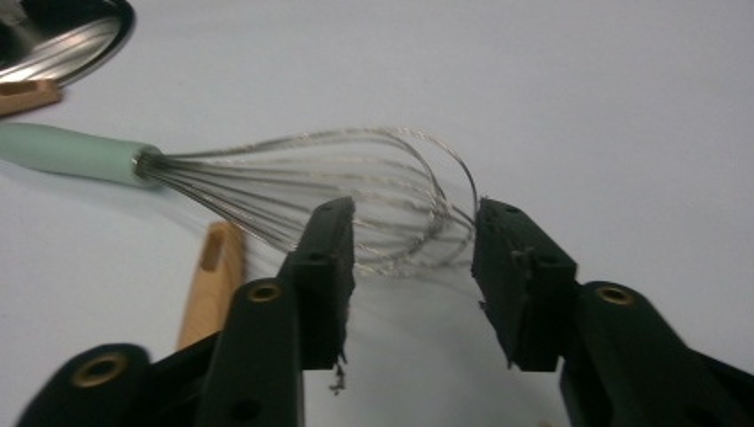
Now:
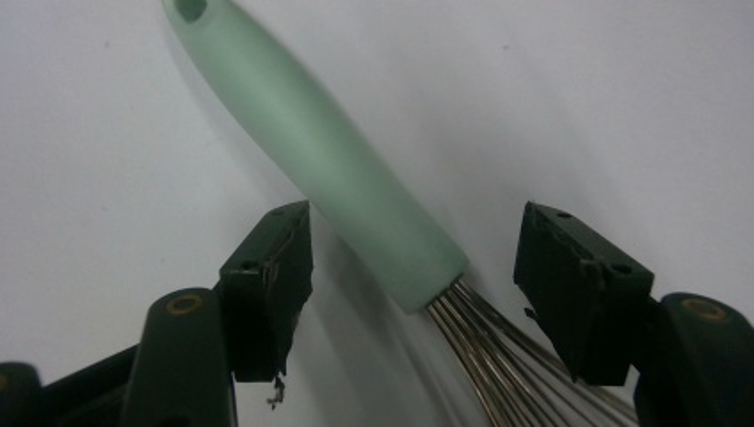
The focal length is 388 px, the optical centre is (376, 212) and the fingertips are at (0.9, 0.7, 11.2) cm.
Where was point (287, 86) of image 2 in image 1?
[53, 137]
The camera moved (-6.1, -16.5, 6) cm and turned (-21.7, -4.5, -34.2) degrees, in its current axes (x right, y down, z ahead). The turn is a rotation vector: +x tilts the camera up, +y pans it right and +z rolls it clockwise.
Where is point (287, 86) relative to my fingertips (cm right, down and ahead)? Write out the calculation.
Match in image 1: (53, 137)
Lens distortion: small
Without the rotation = (53, 137) rotated by (21.7, 4.5, 34.2) degrees = (186, -229)
Parallax in y = -229 - 86 = -315 px
Pixels from centre = -229 - 212 = -441 px
Depth = (focal length * move down - pixels from centre * move ahead) / parallax = (388 * (-16.5) - (-441) * 6) / (-315) = (-6402 - (-2646)) / (-315) = -3756 / (-315) = 11.9 cm
Right of the camera = (x - centre x) * depth / focal length = (287 - 376) * 11.9 / 388 = -2.7 cm
Down from the camera = (y - centre y) * depth / focal length = (86 - 212) * 11.9 / 388 = -3.9 cm
From the fingertips = (right, down, depth) - fingertips = (-2.7, -3.9, 11.9) - (0.9, 0.7, 11.2) = (-3.6, -4.6, 0.7) cm
Between the fingers? no
